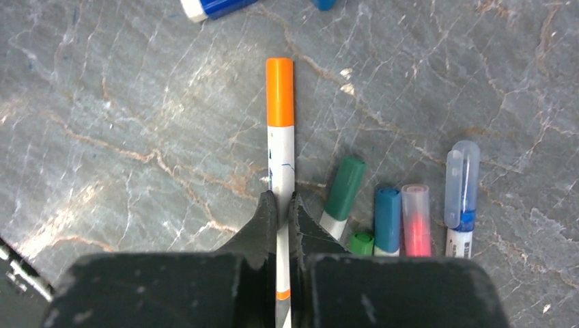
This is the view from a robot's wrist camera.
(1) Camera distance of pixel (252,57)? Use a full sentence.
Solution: Pixel (252,57) is at a depth of 0.139 metres.
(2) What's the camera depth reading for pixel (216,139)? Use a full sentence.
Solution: The distance from the camera to pixel (216,139) comes out to 0.150 metres.
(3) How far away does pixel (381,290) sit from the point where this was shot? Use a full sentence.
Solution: The estimated depth of pixel (381,290) from the camera is 0.032 metres.
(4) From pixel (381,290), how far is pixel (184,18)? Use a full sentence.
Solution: The straight-line distance between pixel (381,290) and pixel (184,18) is 0.146 metres.
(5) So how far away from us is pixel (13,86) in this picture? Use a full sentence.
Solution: Seen from the camera, pixel (13,86) lies at a depth of 0.151 metres.
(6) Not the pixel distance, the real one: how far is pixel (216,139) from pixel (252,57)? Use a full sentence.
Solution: Going straight from pixel (216,139) to pixel (252,57) covers 0.044 metres.
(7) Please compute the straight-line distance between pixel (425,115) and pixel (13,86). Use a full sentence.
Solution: The vector from pixel (425,115) to pixel (13,86) has a length of 0.208 metres.
